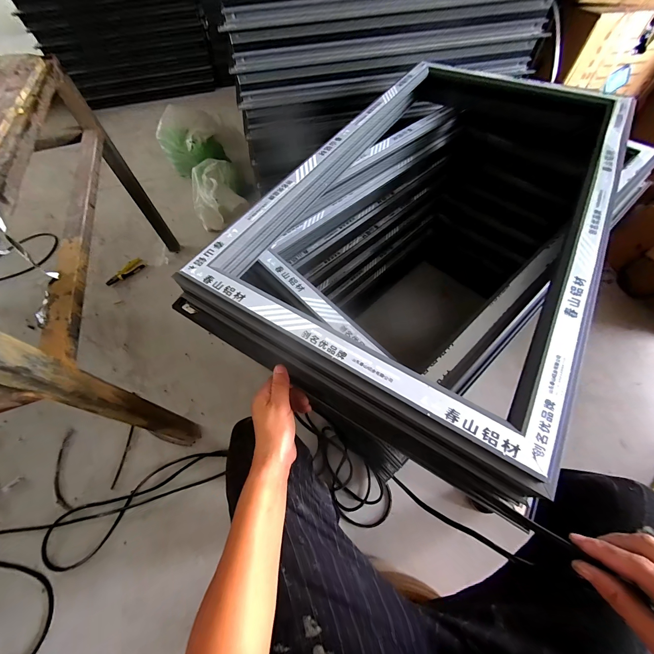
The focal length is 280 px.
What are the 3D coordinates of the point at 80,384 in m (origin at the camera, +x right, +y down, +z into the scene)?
(-0.457, 0.106, 0.516)

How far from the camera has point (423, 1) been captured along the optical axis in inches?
31.80

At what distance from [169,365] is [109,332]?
41.5 centimetres

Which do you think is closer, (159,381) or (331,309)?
(331,309)

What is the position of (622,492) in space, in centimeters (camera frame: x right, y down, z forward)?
(43.0, 24.0, 40.7)

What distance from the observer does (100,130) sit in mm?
926

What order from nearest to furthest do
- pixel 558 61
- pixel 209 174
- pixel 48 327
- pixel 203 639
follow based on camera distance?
pixel 203 639 < pixel 48 327 < pixel 558 61 < pixel 209 174

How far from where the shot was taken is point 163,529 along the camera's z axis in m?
0.849

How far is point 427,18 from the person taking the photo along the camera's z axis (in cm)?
84.1

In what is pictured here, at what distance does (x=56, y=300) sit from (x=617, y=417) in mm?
1600

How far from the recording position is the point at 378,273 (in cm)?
109.2

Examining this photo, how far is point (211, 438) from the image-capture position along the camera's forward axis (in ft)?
3.051

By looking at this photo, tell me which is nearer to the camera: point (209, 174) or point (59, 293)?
point (59, 293)

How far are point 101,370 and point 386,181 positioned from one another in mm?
1259

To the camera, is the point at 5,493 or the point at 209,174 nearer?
the point at 5,493

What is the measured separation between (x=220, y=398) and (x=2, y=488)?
65.3cm

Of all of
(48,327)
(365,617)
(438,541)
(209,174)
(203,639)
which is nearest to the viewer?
(203,639)

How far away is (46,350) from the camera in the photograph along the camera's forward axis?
50.3 cm

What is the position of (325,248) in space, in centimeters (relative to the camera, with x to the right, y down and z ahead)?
(-0.4, -21.5, 77.0)

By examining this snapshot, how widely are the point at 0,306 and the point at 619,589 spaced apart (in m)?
2.097

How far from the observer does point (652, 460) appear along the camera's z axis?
0.902 m

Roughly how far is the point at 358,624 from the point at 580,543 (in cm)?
28.5

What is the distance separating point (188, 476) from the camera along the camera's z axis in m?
0.919
